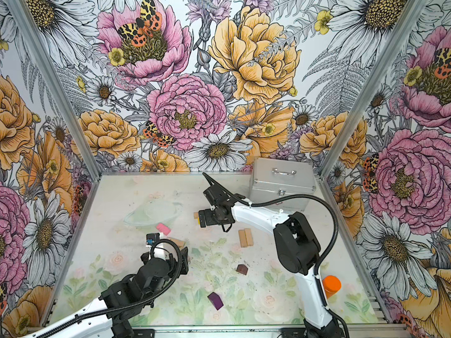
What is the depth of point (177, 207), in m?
1.100
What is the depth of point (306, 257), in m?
0.576
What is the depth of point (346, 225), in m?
1.096
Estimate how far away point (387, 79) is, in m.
0.857
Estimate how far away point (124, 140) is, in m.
1.121
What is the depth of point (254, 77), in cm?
91.0
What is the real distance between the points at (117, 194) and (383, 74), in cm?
118.9
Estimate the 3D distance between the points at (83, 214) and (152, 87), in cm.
66.5
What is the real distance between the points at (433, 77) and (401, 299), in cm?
69.9
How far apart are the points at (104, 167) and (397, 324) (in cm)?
139.3
